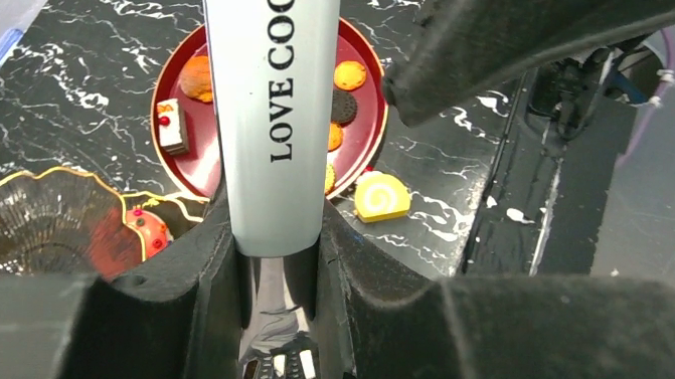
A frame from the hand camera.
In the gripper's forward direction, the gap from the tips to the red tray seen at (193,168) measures 25.0 centimetres.
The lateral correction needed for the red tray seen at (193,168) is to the left.
